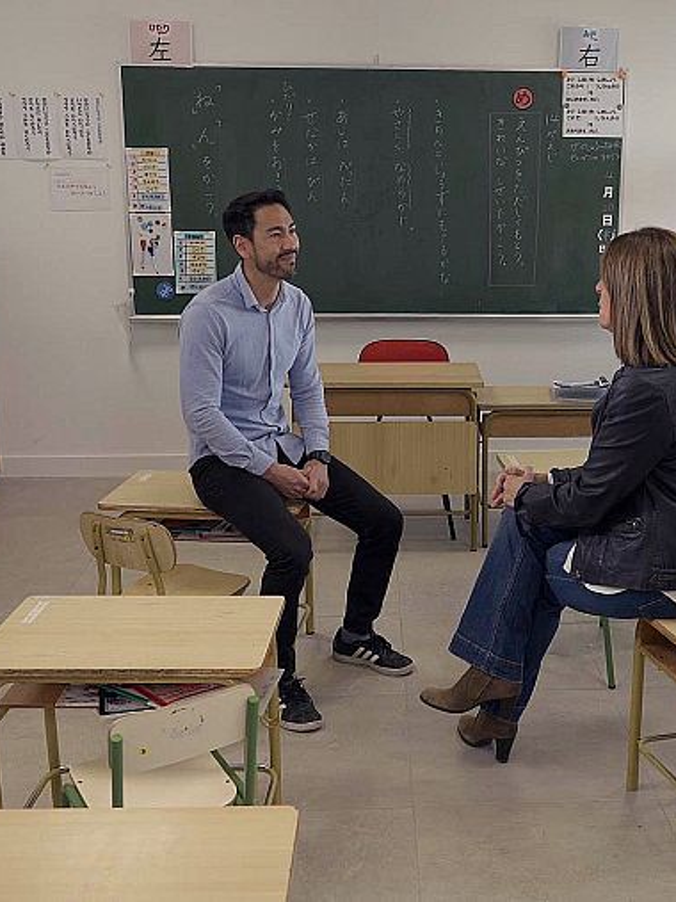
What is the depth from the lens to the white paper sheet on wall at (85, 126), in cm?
600.0
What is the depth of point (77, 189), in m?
6.078
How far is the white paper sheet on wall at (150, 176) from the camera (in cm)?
607.8
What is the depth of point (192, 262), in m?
6.172
